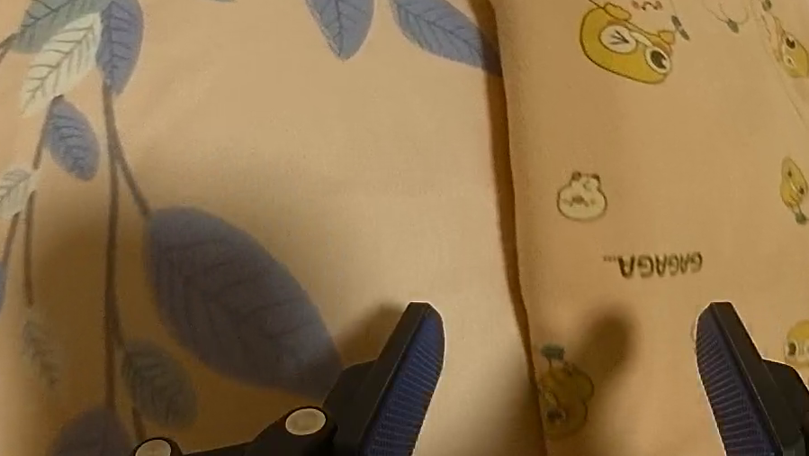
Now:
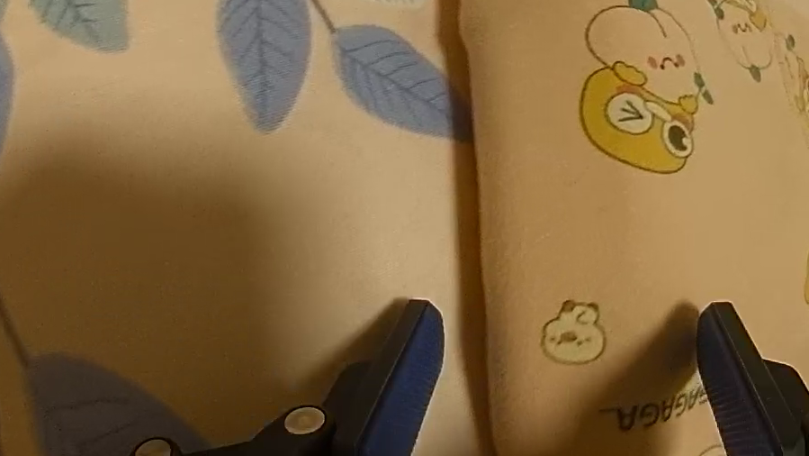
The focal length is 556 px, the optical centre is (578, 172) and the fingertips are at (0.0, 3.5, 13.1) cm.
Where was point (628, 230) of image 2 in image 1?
[621, 123]
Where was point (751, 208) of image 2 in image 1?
[728, 121]
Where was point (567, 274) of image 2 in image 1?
[574, 154]
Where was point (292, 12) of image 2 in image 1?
out of view
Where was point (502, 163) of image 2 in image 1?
[521, 78]
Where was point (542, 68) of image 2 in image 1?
[549, 10]
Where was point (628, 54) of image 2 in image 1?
out of view
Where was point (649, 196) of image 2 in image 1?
[636, 100]
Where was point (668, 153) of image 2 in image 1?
[650, 69]
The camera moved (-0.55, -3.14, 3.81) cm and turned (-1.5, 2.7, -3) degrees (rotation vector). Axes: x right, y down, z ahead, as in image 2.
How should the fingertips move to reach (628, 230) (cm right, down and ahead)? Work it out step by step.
Match in image 1: (621, 123)
Lens distortion: small
Without the rotation = (621, 123) rotated by (1.5, -2.7, 3) degrees = (598, 110)
Disparity in y = 110 − 230 = -120 px
Pixels from centre = 110 − 172 = -62 px
Depth = (focal length × move down − pixels from centre × move ahead) ÷ disparity = (556 × (-3.14) − (-62) × 3.81) ÷ (-120) = (-1745.84 − (-236.22)) ÷ (-120) = -1509.62 ÷ (-120) = 12.6 cm
Right of the camera = (x − centre x) × depth ÷ focal length = (628 − 578) × 12.6 ÷ 556 = 1.1 cm
Down from the camera = (y − centre y) × depth ÷ focal length = (230 − 172) × 12.6 ÷ 556 = 1.3 cm
From the fingertips = (right, down, depth) − fingertips = (1.1, 1.3, 12.6) − (0.0, 3.5, 13.1) = (1.1, -2.2, -0.5) cm
Between the fingers? no
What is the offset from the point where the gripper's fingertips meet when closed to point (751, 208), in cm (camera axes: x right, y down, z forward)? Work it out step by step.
Match in image 1: (728, 121)
Lens distortion: small
Without the rotation = (728, 121) rotated by (1.5, -2.7, 3) degrees = (703, 114)
Disparity in y = 114 − 208 = -94 px
Pixels from centre = 114 − 172 = -58 px
Depth = (focal length × move down − pixels from centre × move ahead) ÷ disparity = (556 × (-3.14) − (-58) × 3.81) ÷ (-94) = (-1745.84 − (-220.98)) ÷ (-94) = -1524.86 ÷ (-94) = 16.2 cm
Right of the camera ≈ 5.3 cm
Down from the camera ≈ 1.1 cm
From the fingertips = (right, down, depth) − fingertips = (5.3, 1.1, 16.2) − (0.0, 3.5, 13.1) = (5.3, -2.4, 3.1) cm
Between the fingers? no
